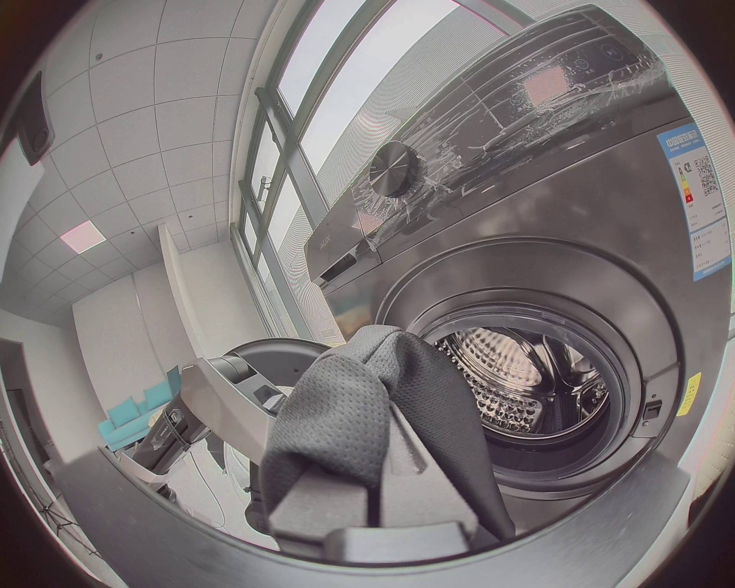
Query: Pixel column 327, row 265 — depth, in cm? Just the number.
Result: 35
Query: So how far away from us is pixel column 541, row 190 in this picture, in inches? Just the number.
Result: 4
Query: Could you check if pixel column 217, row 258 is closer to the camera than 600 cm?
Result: yes
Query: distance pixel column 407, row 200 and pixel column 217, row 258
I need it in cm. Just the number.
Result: 445
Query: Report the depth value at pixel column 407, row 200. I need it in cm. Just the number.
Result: 19
